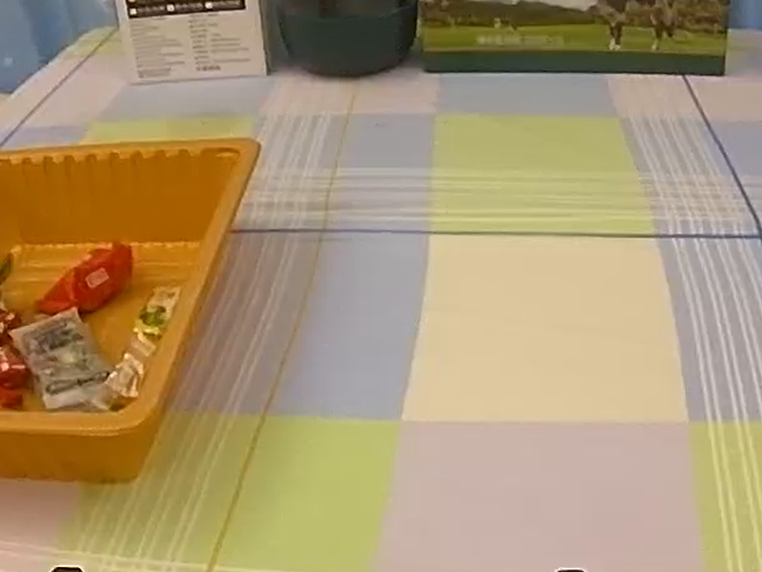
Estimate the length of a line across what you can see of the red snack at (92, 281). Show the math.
Physical size ≈ 6.0 cm
Edges: (54, 313), (130, 251)
Size in pixels = √((130 - 54)² + (313 - 251)²) = 98 px
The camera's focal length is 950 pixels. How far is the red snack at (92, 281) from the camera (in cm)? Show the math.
Depth = focal length × physical size / size in pixels = 950 × 6.0 / 98 = 58.2 cm
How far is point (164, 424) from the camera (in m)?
0.493
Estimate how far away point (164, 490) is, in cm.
45.5
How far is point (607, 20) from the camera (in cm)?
75.0
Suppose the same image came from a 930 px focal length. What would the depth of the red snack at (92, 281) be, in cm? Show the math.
Depth = focal length × physical size / size in pixels = 930 × 6.0 / 98 = 56.9 cm
